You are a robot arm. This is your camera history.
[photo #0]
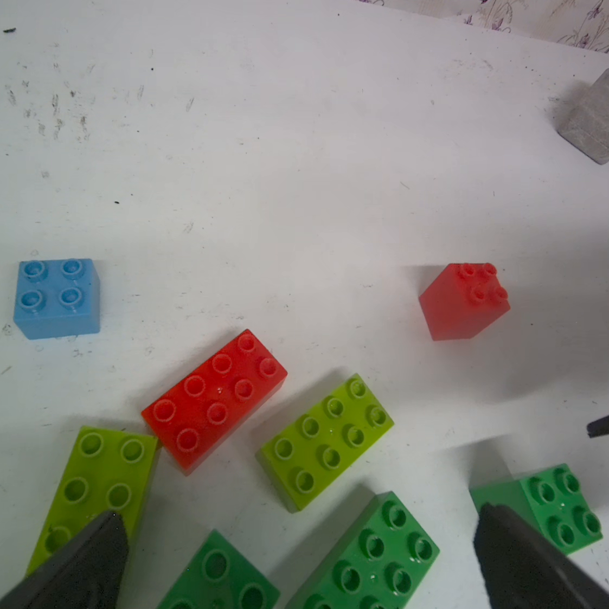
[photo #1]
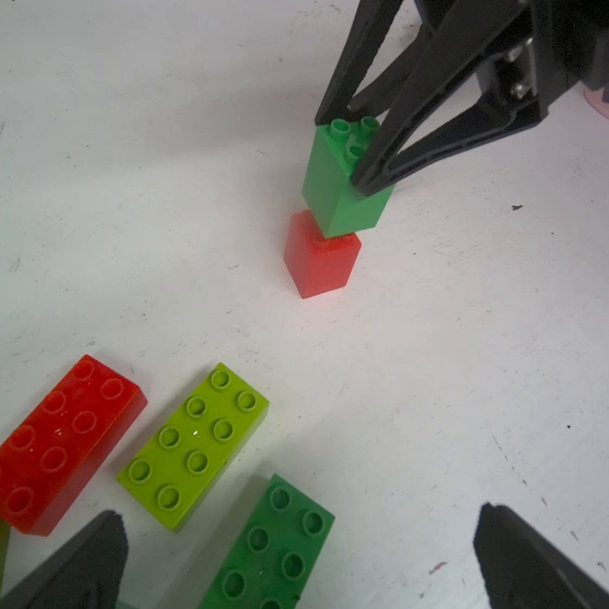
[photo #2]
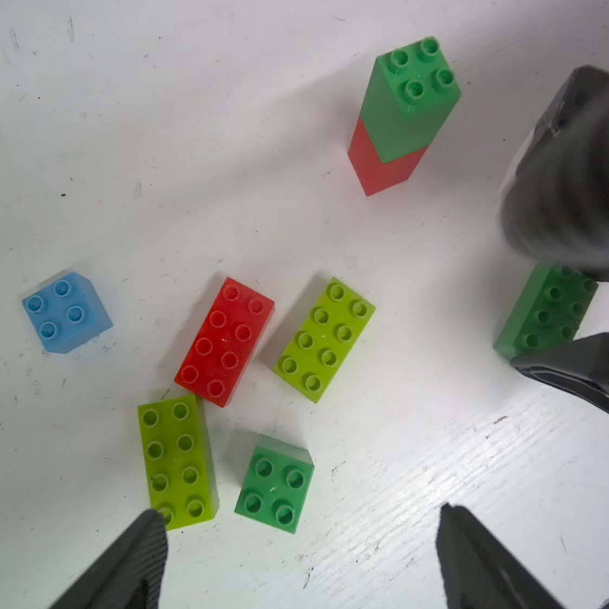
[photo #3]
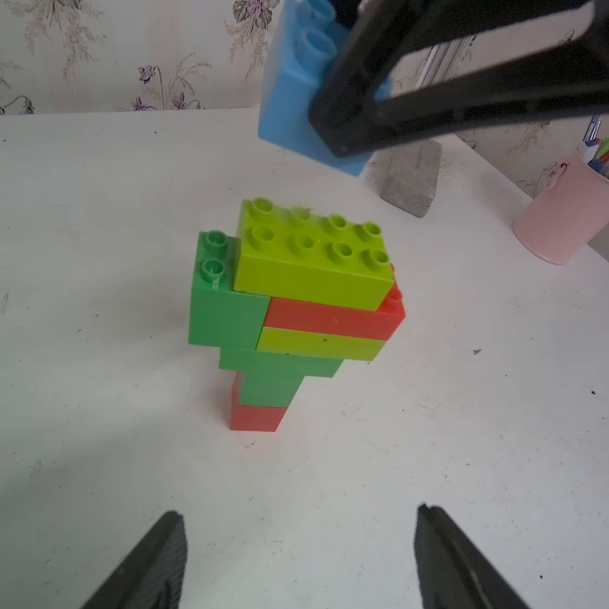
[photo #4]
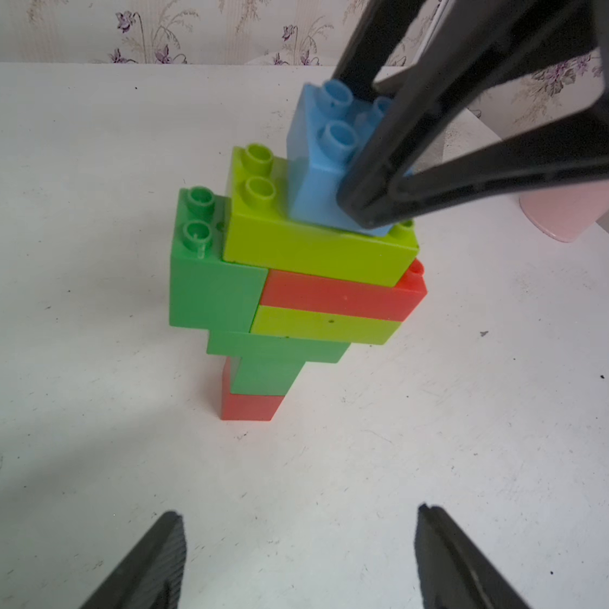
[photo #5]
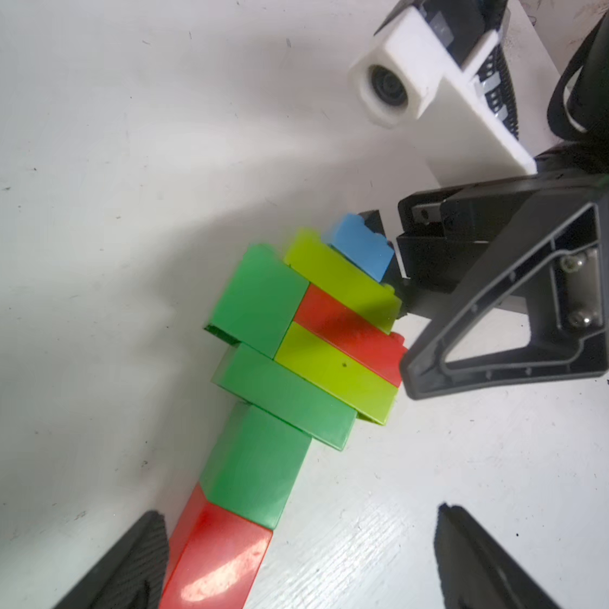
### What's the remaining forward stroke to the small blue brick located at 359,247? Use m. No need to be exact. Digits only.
0.12

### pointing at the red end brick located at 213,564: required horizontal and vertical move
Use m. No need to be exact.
0.04 to the left / 0.06 down

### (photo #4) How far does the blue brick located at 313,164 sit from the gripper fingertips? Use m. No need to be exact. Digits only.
0.08

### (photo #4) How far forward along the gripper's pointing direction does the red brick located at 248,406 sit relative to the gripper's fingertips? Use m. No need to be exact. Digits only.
0.11

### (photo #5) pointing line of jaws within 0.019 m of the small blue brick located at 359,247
No

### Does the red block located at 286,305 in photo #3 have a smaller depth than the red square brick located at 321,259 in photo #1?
Yes

